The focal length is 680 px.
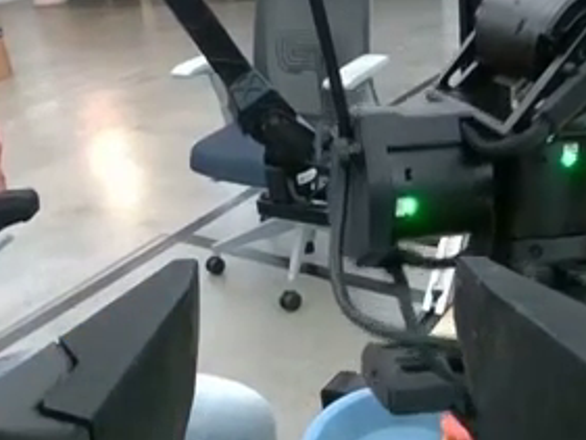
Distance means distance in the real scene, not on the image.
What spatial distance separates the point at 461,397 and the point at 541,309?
0.263m

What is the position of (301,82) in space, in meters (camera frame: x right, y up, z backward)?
(0.027, 0.483, -2.327)

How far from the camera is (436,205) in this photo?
31.9 cm

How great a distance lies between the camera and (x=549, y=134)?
12.10 inches

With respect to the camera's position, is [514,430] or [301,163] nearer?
[514,430]

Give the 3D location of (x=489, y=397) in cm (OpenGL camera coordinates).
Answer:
(2.7, -2.4, -9.6)

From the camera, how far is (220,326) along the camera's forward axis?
2091 mm

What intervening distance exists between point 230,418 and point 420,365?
2.051 ft

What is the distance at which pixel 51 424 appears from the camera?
0.057 meters

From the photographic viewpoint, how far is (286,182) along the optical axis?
0.786 meters

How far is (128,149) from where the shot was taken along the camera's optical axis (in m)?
3.752

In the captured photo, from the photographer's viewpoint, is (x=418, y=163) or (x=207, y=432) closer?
(x=418, y=163)

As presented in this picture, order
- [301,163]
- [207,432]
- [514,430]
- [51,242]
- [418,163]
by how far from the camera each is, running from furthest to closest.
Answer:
[51,242], [207,432], [301,163], [418,163], [514,430]

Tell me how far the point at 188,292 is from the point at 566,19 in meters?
0.268

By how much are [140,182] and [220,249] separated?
3.042 ft

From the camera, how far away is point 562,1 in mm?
303

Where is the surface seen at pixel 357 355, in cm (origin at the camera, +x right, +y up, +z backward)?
(17.5, -36.9, -189.1)

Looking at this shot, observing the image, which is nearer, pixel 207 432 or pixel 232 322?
pixel 207 432

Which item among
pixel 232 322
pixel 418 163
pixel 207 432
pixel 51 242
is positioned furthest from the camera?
pixel 51 242

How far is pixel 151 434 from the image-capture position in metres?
0.077

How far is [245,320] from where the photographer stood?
2.111m

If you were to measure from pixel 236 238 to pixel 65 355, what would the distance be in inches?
99.39

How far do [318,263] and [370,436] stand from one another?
188.9 cm
